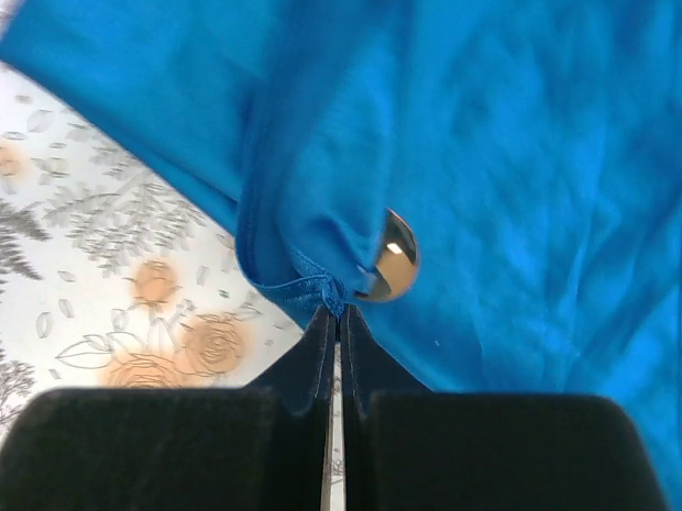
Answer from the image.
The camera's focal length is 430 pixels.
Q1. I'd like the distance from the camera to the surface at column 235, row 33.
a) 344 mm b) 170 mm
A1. b

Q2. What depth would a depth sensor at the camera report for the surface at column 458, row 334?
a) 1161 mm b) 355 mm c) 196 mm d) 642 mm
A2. c

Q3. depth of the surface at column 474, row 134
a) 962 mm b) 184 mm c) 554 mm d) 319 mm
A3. b

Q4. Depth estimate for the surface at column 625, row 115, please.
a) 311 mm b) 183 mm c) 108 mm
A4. b

